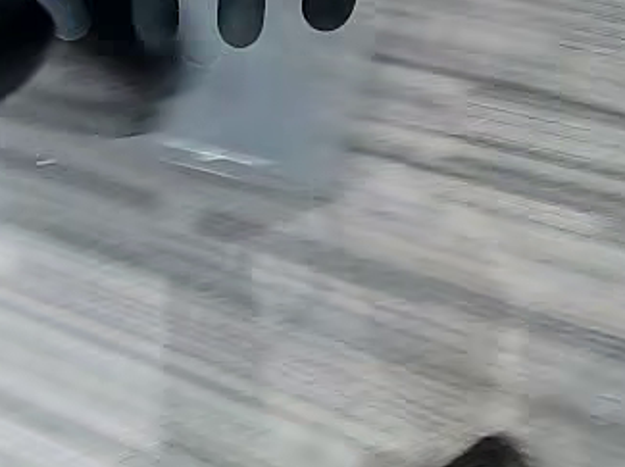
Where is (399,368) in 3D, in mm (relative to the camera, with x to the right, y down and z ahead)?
(71, 115, 566)

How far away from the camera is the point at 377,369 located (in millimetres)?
567

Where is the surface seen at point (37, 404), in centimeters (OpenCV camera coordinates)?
(-27.1, 17.1, 58.0)

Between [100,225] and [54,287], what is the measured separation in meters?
0.079

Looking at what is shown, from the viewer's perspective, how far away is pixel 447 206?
575mm

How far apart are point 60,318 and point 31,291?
0.043 metres

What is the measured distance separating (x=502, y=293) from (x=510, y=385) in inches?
2.96

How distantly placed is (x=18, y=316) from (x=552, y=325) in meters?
0.492

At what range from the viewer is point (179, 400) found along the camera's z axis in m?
0.573

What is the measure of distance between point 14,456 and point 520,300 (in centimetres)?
49.1

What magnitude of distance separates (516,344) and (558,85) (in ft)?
0.752

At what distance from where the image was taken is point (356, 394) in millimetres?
566

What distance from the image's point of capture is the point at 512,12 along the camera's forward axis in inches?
23.14

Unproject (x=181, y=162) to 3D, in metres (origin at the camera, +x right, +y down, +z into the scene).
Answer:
(-0.128, -0.070, 0.587)

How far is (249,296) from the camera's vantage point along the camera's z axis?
1.894ft

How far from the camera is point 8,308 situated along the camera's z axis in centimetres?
58.8

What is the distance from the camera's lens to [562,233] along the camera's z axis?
1.869 feet

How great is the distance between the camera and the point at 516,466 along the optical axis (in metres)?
0.557
